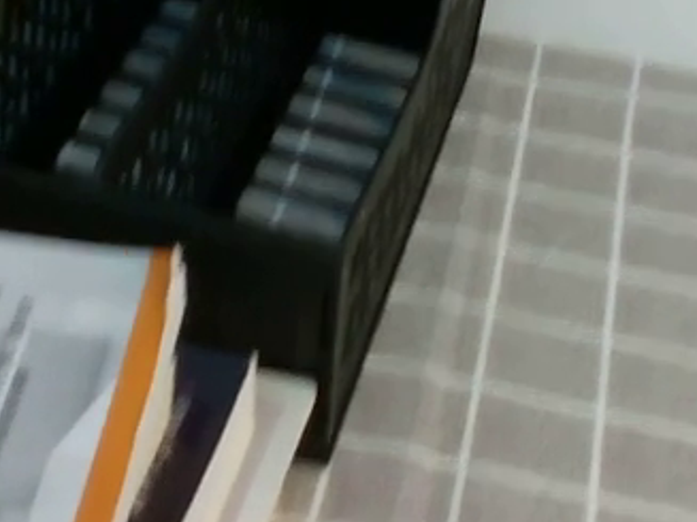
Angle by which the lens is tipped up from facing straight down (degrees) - 45 degrees
